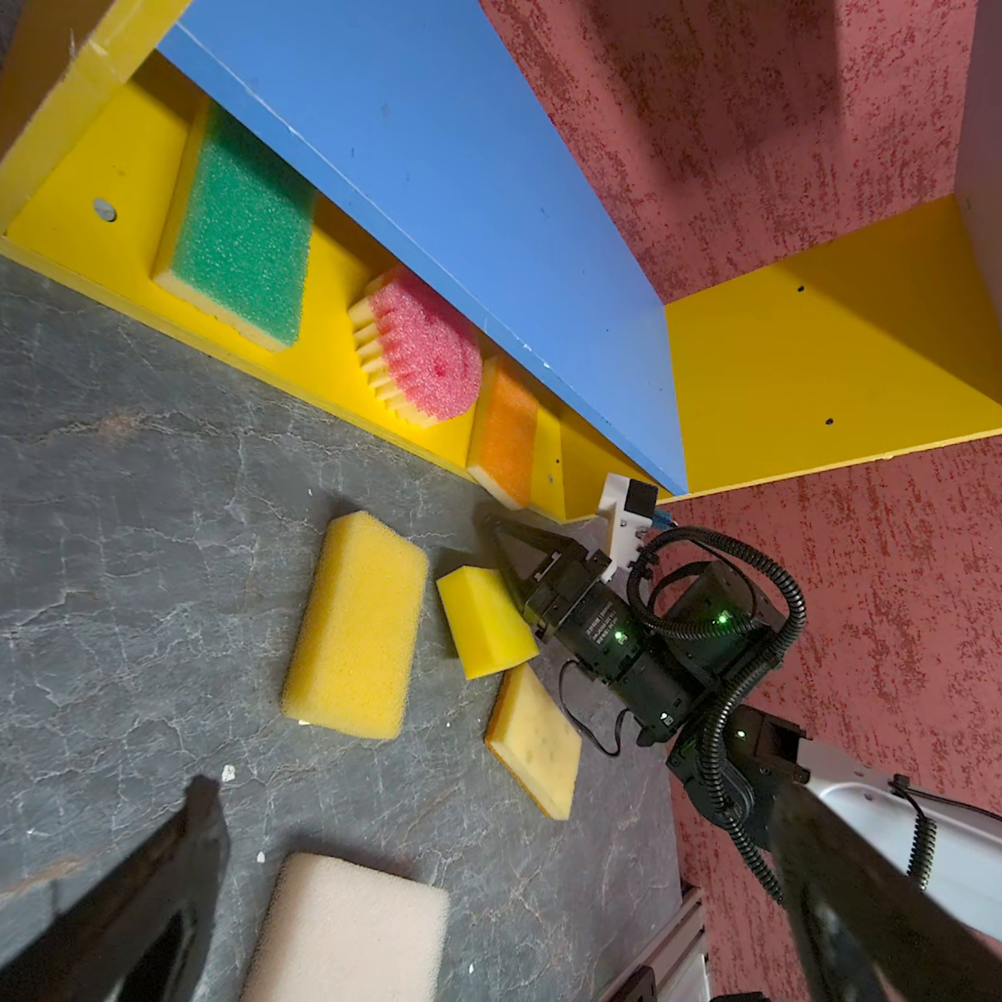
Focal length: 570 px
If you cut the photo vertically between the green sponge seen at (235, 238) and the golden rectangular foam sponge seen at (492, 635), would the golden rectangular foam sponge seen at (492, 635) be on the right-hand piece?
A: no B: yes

B

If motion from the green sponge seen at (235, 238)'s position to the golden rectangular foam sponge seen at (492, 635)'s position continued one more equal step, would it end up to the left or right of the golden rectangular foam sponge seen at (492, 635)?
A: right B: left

A

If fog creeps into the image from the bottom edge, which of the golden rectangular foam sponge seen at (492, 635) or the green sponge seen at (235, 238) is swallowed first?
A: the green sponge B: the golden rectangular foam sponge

B

